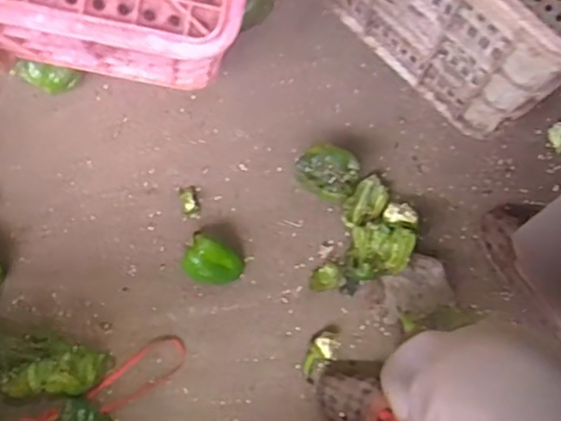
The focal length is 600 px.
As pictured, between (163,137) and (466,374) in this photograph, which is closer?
(466,374)

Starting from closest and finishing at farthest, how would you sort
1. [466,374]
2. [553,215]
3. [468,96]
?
[466,374], [553,215], [468,96]

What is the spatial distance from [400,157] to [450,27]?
25.2cm

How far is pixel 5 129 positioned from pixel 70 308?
0.922ft

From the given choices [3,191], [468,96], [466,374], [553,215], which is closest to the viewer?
[466,374]

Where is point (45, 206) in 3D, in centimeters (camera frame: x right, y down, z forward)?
(-32.3, -0.5, 83.1)

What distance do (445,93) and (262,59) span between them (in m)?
0.27

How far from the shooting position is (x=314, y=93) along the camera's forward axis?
89.7cm

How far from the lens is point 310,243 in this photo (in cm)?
83.0

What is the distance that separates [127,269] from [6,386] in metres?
0.20

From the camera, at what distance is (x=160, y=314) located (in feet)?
2.60

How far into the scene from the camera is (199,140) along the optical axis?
86.8 centimetres

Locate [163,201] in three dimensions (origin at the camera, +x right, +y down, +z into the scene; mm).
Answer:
(-162, -13, 835)

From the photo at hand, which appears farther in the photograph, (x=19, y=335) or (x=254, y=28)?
(x=254, y=28)

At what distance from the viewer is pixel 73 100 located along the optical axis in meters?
0.88

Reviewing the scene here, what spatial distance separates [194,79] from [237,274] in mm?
260

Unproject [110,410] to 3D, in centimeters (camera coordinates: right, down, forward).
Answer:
(-21.2, 25.0, 75.4)

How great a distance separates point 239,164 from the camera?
33.84 inches

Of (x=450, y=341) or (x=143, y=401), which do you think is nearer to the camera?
(x=450, y=341)

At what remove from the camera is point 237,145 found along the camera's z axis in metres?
0.87

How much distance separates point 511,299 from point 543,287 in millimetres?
94

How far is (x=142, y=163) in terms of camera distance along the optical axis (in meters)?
0.86

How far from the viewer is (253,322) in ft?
2.62
